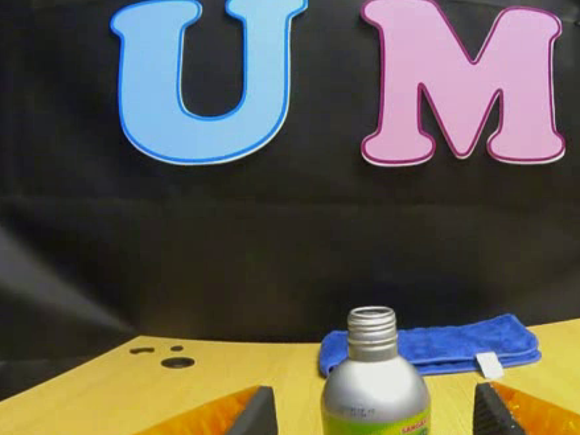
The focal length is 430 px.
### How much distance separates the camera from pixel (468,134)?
56.3 centimeters

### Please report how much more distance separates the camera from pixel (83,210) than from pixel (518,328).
11.7 centimeters

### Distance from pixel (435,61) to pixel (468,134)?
13.6 centimeters

